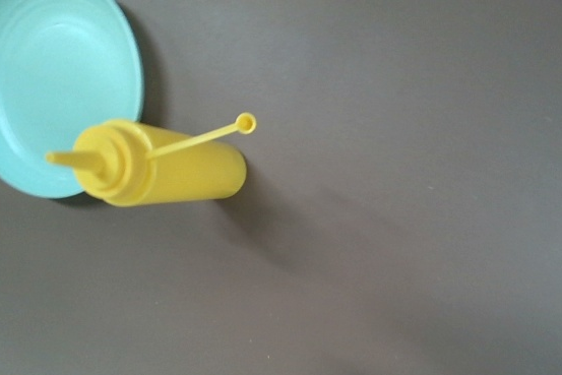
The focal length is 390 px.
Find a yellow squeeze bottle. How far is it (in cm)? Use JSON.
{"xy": [128, 163], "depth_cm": 19.9}
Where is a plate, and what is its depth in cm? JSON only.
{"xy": [53, 68], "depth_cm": 36.5}
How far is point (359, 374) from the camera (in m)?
0.342
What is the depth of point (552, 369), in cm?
30.4
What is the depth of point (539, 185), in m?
0.287
